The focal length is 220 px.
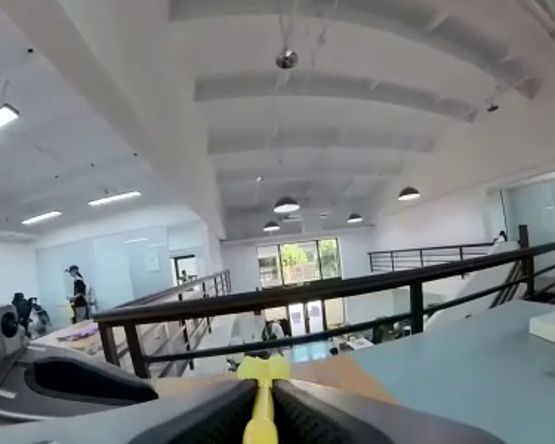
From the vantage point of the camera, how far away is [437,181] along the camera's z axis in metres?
5.354

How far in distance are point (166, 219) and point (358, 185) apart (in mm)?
5841

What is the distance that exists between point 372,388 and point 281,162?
5.512 metres

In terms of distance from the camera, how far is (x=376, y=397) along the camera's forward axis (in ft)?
1.502

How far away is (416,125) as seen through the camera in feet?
15.340

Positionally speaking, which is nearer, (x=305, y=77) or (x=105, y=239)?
(x=305, y=77)

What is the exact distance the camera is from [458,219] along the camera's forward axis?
489.8 cm

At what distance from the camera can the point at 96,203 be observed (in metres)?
4.159

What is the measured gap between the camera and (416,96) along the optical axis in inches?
151.34

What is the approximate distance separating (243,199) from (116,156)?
139.17 inches

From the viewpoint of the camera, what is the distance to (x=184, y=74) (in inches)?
112.29

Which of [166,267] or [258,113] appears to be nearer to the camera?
[258,113]

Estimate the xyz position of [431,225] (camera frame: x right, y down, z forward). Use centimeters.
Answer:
(439.2, -3.7, 574.9)

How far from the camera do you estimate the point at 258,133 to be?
466.1 centimetres

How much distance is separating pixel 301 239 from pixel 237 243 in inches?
82.65

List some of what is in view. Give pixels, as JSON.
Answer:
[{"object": "brush", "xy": [261, 443]}]

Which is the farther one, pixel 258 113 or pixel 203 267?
pixel 203 267

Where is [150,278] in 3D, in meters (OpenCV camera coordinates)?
(-3.199, 1.340, 4.950)
